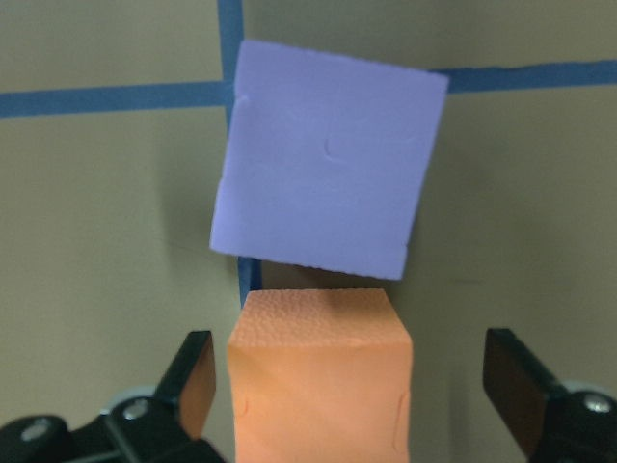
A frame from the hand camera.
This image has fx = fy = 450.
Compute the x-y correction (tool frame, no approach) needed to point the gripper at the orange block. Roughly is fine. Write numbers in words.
One centimetre left, zero centimetres down.

